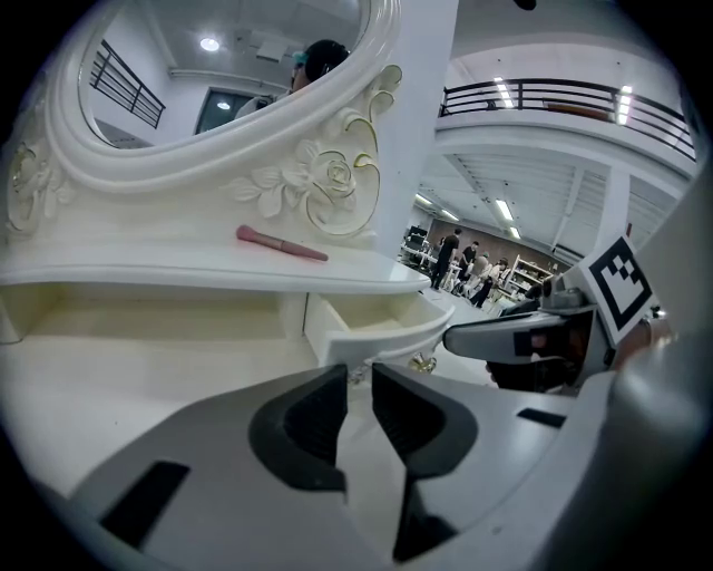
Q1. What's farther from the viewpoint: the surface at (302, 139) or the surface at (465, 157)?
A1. the surface at (465, 157)

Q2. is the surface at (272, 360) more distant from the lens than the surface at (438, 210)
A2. no

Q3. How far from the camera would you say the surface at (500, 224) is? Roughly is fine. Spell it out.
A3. one hundred twenty-eight inches

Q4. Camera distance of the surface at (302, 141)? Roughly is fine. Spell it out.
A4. seven inches

